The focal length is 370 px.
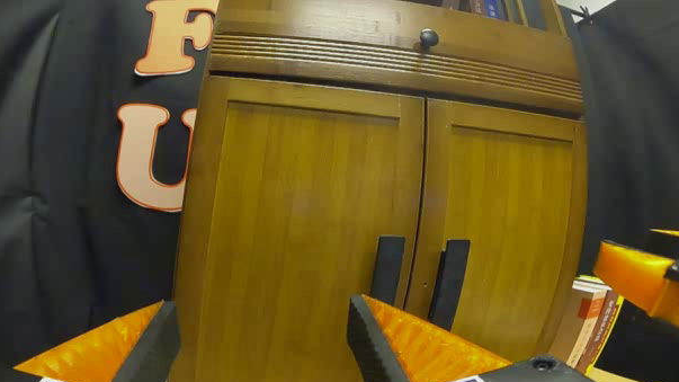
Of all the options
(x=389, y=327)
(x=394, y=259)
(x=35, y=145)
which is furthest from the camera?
(x=35, y=145)

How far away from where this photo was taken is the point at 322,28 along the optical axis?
0.43 m

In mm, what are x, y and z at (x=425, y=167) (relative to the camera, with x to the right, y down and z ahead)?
(109, -31, 449)

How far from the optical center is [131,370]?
0.08 metres

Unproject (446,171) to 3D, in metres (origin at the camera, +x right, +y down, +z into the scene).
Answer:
(0.139, -0.024, 0.452)

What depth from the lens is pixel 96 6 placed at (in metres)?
0.84

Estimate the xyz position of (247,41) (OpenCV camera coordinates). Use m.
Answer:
(-0.116, -0.222, 0.420)

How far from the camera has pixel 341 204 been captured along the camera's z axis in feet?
1.43

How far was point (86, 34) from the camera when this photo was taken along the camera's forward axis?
2.753ft

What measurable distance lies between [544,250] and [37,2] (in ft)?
4.61

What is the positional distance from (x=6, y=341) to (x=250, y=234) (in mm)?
964

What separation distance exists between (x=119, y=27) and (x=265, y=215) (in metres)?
0.95

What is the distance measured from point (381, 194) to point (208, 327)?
0.947ft

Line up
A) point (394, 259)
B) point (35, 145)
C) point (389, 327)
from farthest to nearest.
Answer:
point (35, 145) → point (394, 259) → point (389, 327)

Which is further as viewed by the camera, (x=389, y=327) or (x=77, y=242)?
(x=77, y=242)

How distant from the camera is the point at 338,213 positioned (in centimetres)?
43.6

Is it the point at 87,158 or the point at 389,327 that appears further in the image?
the point at 87,158

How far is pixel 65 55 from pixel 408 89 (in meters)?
1.05

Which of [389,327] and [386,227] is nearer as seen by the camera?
[389,327]

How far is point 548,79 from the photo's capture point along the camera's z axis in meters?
0.47

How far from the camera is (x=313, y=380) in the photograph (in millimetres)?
433

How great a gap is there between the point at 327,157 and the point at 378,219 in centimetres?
10.7

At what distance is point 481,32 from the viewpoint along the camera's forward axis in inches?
18.20
